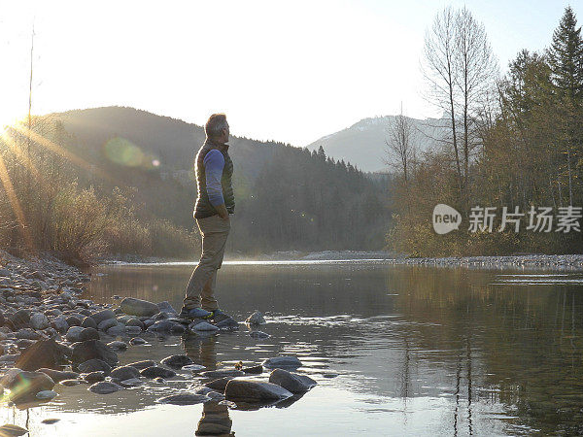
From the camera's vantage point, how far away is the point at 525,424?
10.2ft

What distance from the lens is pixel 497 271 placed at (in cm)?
2160

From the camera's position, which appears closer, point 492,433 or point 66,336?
point 492,433

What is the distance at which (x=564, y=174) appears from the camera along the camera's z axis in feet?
111

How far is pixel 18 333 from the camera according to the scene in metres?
6.44

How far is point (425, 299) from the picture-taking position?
430 inches

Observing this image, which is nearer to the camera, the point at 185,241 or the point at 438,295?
the point at 438,295

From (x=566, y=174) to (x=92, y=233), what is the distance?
908 inches

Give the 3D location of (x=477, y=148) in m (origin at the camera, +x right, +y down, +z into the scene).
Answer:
(10.30, -3.90, 39.82)

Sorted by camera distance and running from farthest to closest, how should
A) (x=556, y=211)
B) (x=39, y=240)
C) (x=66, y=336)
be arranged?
(x=556, y=211), (x=39, y=240), (x=66, y=336)

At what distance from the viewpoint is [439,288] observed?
13.6 metres

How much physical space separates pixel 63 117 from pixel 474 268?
1638 centimetres

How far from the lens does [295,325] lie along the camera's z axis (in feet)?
24.8

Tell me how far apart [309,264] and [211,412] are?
33.9 metres

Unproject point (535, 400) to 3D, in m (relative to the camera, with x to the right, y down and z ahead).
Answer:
(1.22, 0.91, 3.61)

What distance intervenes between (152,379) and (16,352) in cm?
160

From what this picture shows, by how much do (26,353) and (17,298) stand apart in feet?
16.6

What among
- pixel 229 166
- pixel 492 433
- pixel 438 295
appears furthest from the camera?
pixel 438 295

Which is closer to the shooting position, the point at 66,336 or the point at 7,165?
the point at 66,336

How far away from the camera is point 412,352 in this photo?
545 centimetres

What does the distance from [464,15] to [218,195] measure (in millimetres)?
33315

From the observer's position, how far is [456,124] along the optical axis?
3721 centimetres

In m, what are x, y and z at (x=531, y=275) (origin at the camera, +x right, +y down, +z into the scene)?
(6.18, 1.46, 18.55)
